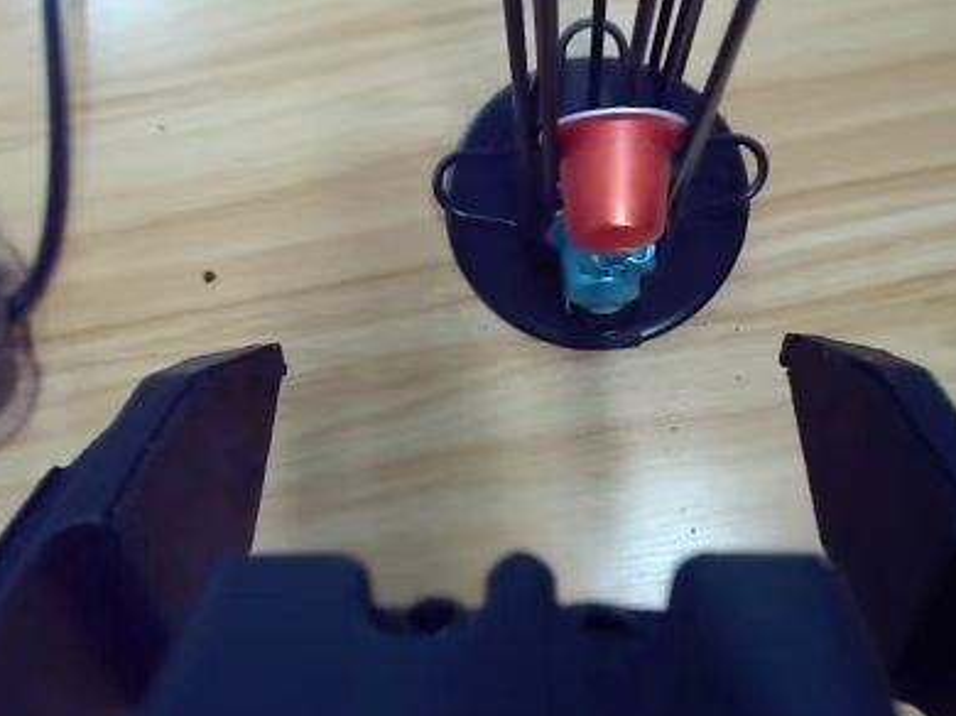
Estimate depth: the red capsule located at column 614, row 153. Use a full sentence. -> The distance between the lens and the red capsule located at column 614, row 153 is 167 mm.
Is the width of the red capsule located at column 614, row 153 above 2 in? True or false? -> False
